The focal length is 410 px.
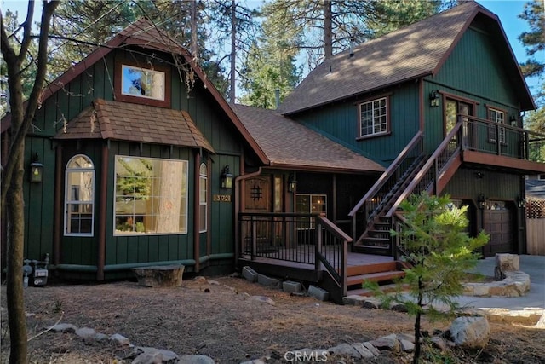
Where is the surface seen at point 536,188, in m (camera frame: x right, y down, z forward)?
(12.37, 0.32, 19.06)

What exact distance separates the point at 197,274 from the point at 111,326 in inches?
174

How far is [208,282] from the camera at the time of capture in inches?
305

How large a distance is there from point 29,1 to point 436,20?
46.8 feet

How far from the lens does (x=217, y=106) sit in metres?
8.95

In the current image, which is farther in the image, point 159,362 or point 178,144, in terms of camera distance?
point 178,144

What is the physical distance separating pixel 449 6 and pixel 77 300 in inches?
1022

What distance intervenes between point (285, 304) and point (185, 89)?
5.02 meters

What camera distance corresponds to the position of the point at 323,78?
53.6 ft

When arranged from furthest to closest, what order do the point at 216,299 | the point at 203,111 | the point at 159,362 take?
1. the point at 203,111
2. the point at 216,299
3. the point at 159,362

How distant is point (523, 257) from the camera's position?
1327cm

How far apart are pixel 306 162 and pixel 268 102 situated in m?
14.3

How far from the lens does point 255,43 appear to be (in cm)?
2166

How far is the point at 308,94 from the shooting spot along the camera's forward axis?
15.9 meters

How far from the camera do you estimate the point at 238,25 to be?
20.6 metres

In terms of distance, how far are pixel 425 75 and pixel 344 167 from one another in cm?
335

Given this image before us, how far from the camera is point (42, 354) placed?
3400mm

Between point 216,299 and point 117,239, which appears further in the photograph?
point 117,239

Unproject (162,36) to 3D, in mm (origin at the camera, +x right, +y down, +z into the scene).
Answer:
(-932, -1231, 3434)

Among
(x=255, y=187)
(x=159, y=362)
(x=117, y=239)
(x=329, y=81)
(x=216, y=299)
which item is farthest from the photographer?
(x=329, y=81)

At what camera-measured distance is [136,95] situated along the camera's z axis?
815 cm

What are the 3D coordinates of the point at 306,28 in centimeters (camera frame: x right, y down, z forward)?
(195, -890, 2358)

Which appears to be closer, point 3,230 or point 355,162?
point 3,230
